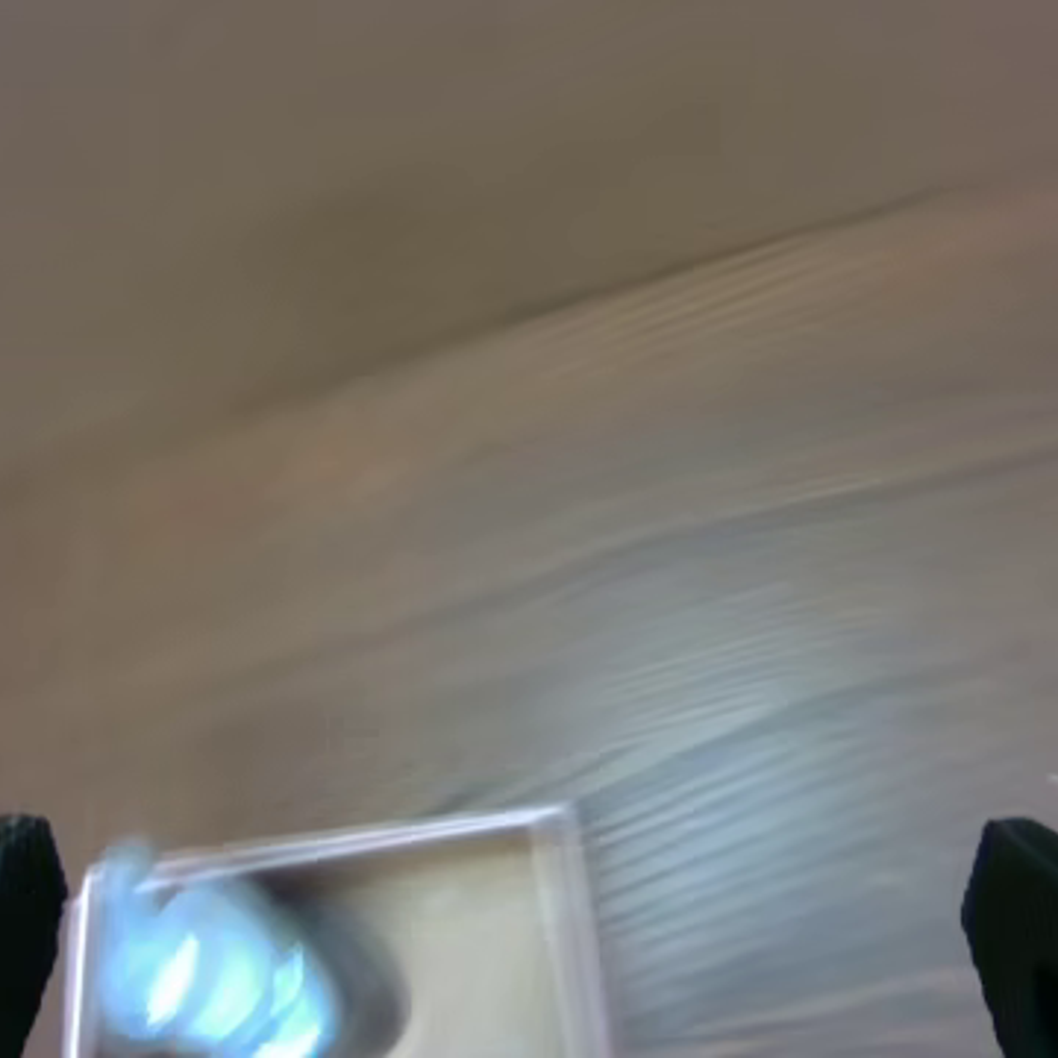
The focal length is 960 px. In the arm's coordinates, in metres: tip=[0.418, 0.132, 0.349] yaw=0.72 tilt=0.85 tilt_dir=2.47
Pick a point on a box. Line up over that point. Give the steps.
Box: pixel (462, 886)
Spot straight below the gripper: (657, 921)
Error right in the picture ~ -0.087 m
Error up in the picture ~ 0.015 m
Picture right, in the arm's axes = (cos(yaw), sin(yaw)) = (cos(0.72), sin(0.72)) = (0.752, 0.659)
Picture up, in the arm's axes = (-sin(yaw), cos(yaw)) = (-0.659, 0.752)
Move = error right * picture right + error up * picture up = -0.087 * (0.752, 0.659) + 0.015 * (-0.659, 0.752) = (-0.075, -0.046) m
Goal = tip + move = (0.418, 0.132) + (-0.075, -0.046) = (0.343, 0.086) m
Length of the move = sqrt((-0.075)**2 + (-0.046)**2) = 0.088 m
Lined up to begin with (within 0.02 m)? 0.088 >= 0.02, so no
